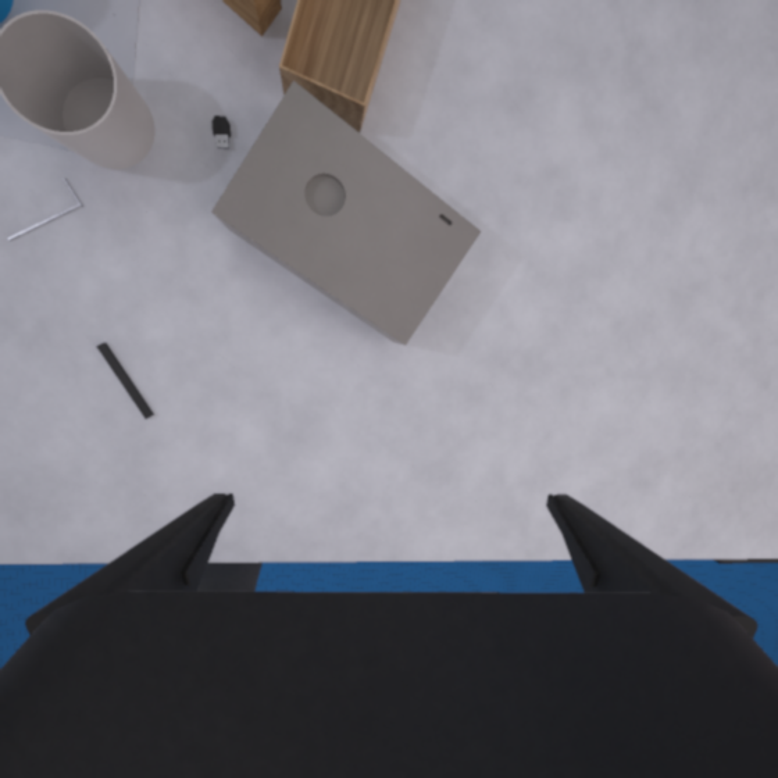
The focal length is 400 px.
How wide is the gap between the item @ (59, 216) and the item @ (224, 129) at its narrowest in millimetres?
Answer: about 147 mm
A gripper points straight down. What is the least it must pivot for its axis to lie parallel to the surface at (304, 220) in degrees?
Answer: about 90°
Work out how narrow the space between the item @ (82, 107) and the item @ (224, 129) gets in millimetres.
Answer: about 56 mm
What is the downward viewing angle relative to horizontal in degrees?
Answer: about 77°
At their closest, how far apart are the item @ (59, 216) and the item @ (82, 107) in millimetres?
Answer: about 28 mm
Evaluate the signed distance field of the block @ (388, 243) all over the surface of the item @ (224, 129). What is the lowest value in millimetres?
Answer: about 41 mm
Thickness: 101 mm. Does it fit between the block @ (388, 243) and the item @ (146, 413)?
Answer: yep
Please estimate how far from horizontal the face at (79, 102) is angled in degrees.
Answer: about 0°
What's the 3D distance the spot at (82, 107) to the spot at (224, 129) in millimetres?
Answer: about 133 mm
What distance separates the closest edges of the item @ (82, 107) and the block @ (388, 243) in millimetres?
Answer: about 100 mm
